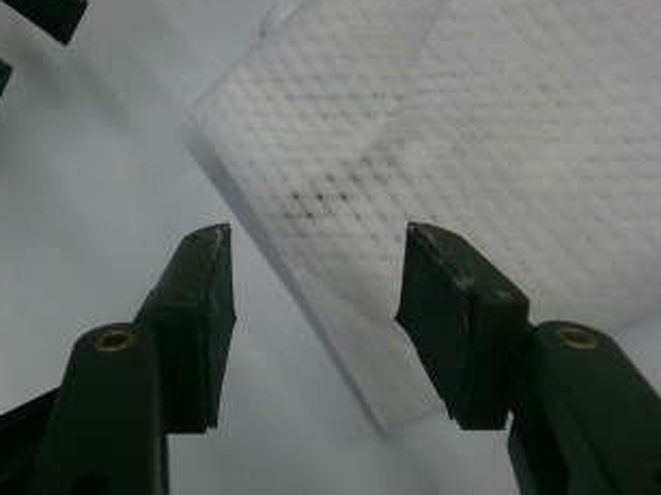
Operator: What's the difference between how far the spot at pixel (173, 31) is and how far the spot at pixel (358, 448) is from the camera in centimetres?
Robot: 8.1
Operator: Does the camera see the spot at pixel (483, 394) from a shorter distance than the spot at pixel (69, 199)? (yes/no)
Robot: yes
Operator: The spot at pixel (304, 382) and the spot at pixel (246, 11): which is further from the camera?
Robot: spot at pixel (246, 11)
